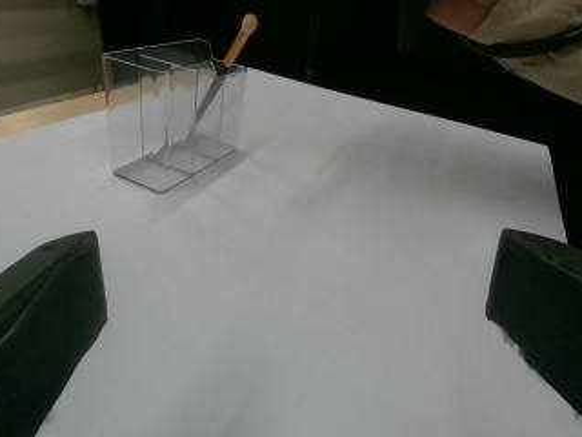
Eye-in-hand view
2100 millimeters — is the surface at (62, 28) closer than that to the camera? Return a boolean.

True

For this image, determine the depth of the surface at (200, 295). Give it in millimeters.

235 millimeters.

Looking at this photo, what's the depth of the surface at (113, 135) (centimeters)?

31.3 centimeters.

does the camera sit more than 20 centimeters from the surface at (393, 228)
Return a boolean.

True

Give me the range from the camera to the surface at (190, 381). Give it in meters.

0.187 meters.

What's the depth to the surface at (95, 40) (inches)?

62.6 inches.

